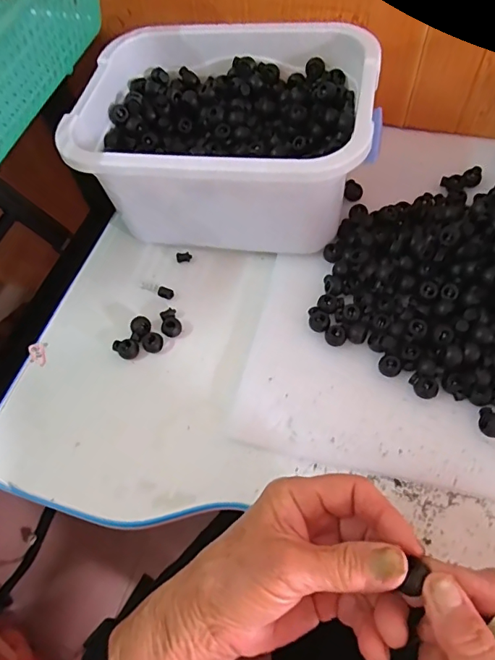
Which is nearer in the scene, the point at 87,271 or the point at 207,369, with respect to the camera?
the point at 207,369

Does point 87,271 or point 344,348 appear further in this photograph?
point 87,271

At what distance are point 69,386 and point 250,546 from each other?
0.23 meters

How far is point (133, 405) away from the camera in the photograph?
0.40 m

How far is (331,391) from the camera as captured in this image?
372 mm

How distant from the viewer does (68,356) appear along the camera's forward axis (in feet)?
1.37

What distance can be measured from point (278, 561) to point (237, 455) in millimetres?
131

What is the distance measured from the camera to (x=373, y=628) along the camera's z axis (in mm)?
228

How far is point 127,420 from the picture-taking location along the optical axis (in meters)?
0.39

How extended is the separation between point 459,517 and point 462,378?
9.9cm

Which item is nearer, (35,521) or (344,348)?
(344,348)

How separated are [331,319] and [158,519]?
207 millimetres

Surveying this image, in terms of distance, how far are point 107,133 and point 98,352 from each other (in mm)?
204

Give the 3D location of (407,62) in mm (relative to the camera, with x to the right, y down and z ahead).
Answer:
(163, -273, 478)

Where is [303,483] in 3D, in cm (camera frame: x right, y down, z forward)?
(3.2, 8.8, 26.8)

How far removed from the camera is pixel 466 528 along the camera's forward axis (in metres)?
0.33

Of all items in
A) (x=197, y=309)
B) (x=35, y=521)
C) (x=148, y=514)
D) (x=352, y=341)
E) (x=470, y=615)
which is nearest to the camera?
(x=470, y=615)

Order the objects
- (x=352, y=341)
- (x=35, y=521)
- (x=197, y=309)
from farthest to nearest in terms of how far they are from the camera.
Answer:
1. (x=35, y=521)
2. (x=197, y=309)
3. (x=352, y=341)

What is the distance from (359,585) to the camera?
227 millimetres

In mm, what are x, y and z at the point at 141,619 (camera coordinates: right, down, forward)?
(-59, 161, 261)

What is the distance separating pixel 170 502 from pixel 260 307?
177 millimetres

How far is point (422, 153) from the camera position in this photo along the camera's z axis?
500mm

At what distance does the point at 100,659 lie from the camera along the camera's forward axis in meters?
0.26
